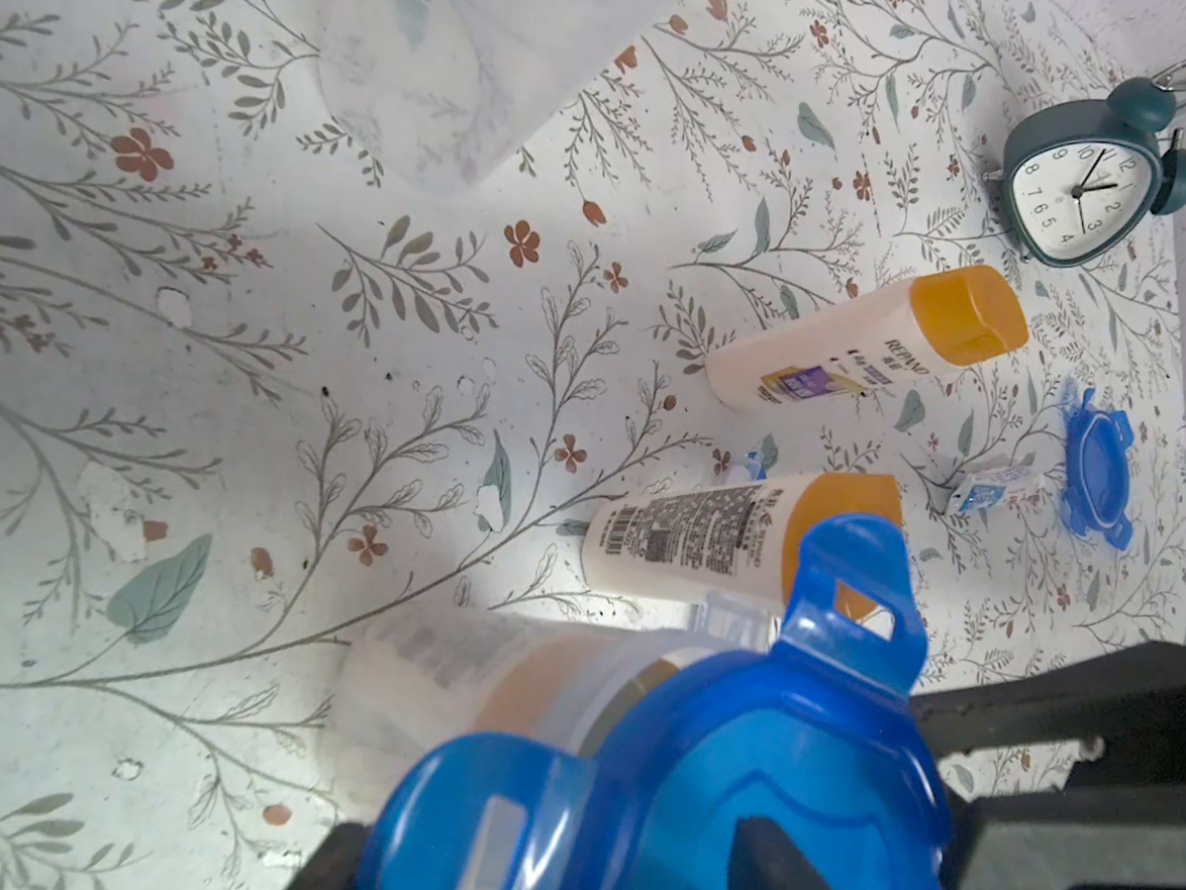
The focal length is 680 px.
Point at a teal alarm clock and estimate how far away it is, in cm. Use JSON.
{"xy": [1093, 173], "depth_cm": 43.4}
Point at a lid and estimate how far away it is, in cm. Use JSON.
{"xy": [548, 864], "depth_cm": 8.5}
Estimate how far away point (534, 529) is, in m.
0.254
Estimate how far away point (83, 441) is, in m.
0.184
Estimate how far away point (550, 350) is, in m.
0.262
